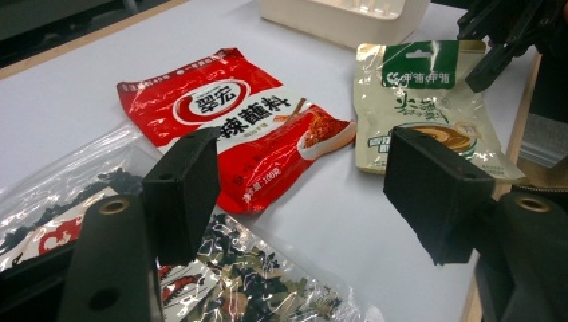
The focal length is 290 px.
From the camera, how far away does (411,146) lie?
0.091 meters

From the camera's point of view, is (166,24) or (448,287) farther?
(166,24)

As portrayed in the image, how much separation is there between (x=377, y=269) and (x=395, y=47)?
0.248 meters

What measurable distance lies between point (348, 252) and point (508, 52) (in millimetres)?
234

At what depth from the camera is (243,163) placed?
0.223 meters

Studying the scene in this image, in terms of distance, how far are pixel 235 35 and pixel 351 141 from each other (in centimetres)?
25.2

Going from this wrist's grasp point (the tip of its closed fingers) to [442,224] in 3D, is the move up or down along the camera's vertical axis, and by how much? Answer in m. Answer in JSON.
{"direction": "down", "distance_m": 0.022}

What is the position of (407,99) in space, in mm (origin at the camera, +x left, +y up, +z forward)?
(-131, 65, 306)

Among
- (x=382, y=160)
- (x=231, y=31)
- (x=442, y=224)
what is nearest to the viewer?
(x=442, y=224)

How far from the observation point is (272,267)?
178 millimetres

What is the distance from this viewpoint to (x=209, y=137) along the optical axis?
0.103 m

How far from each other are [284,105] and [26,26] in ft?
5.529

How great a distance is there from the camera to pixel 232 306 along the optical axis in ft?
0.518

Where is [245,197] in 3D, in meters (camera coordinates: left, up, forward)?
(0.027, -0.026, 0.205)

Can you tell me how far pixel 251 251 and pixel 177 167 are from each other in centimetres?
11.7

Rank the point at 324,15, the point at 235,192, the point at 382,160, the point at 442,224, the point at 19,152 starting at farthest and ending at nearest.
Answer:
1. the point at 324,15
2. the point at 19,152
3. the point at 382,160
4. the point at 235,192
5. the point at 442,224

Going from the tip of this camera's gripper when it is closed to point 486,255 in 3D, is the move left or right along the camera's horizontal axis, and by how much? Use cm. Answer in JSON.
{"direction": "right", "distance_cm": 4.4}

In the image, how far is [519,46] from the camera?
10.14 inches

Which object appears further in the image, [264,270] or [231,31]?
[231,31]

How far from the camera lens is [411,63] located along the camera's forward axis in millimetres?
317

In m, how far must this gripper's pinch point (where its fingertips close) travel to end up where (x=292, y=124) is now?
0.152

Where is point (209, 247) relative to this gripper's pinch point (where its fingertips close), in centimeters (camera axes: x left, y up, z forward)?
(5.2, -5.9, 7.6)

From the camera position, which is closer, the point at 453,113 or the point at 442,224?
the point at 442,224

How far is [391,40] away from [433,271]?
271mm

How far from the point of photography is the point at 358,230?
0.213 m

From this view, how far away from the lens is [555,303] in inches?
1.83

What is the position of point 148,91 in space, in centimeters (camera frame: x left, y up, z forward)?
(14.4, 7.4, 30.8)
